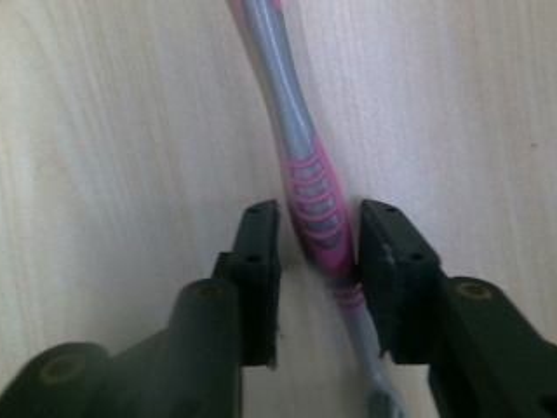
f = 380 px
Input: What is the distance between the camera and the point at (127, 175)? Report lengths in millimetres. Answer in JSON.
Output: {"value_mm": 108}
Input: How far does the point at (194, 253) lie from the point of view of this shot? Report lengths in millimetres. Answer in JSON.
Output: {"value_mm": 112}
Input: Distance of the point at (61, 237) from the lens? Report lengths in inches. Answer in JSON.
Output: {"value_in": 4.4}
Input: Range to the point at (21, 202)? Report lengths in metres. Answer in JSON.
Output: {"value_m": 0.110}
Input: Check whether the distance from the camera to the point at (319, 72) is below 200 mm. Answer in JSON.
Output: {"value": true}
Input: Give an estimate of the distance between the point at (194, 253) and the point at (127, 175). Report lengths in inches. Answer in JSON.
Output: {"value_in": 1.2}
